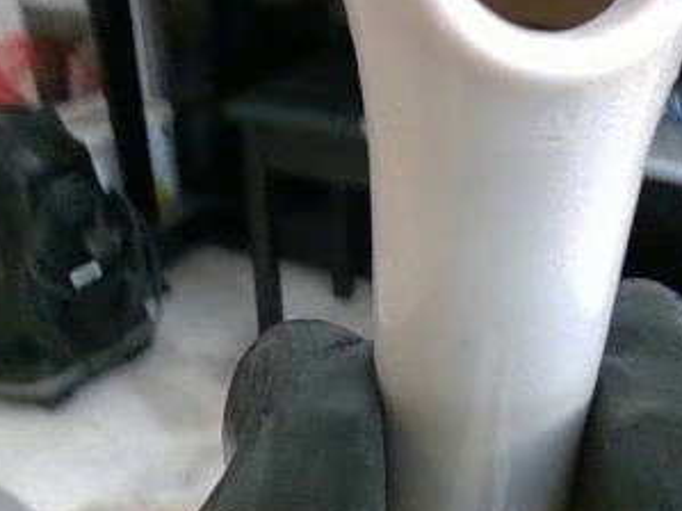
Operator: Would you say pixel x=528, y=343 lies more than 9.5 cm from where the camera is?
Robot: No
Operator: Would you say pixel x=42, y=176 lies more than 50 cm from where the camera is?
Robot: Yes
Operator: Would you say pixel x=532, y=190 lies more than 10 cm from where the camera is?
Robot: No
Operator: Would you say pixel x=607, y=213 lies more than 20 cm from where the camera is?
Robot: No
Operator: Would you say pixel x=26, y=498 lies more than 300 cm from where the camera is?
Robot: No
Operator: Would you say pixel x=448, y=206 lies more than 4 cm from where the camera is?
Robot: Yes
